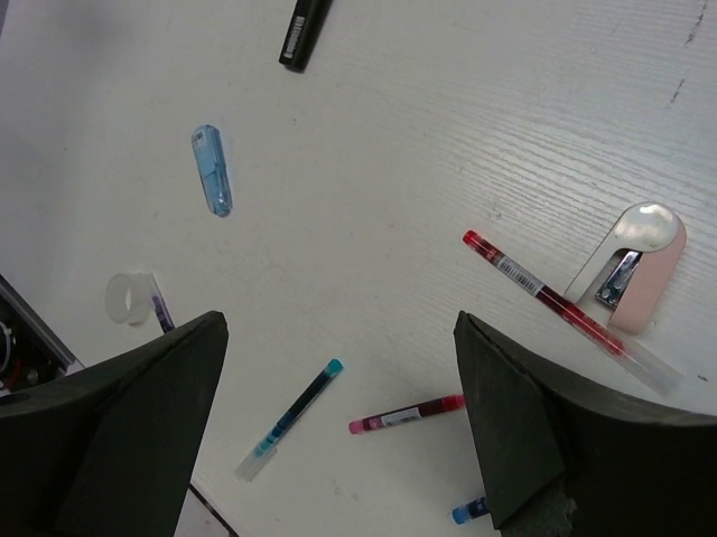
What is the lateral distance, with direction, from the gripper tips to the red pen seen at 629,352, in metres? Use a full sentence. Measured left/right from the fingertips, the red pen seen at 629,352 sits 0.15 metres to the right.
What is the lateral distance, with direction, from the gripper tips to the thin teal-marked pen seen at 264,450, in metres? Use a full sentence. Measured left/right from the fingertips, the thin teal-marked pen seen at 264,450 sits 0.07 metres to the left.
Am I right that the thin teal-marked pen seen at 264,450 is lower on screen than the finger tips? Yes.
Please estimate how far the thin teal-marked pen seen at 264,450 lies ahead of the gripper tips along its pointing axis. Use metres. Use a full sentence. The gripper's remaining advance to be level with the thin teal-marked pen seen at 264,450 is 0.03 metres.
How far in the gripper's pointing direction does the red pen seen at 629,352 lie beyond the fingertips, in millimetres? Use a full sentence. To be level with the red pen seen at 629,352, the gripper must still advance 37 millimetres.
